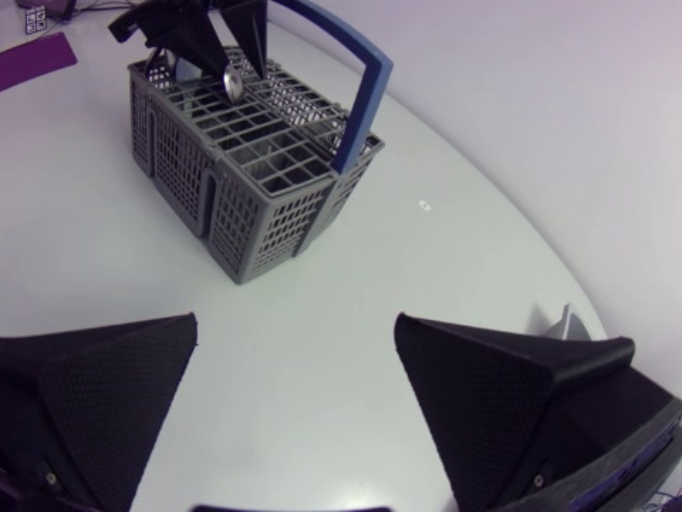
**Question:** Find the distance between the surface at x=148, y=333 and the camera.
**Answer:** The camera is 65 mm from the surface at x=148, y=333.

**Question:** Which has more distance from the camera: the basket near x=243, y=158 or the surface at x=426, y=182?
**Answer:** I'd go with the surface at x=426, y=182.

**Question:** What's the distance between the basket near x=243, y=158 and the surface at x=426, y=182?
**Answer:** The distance is about 369 mm.

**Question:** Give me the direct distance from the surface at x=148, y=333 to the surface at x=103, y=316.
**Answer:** About 208 mm apart.

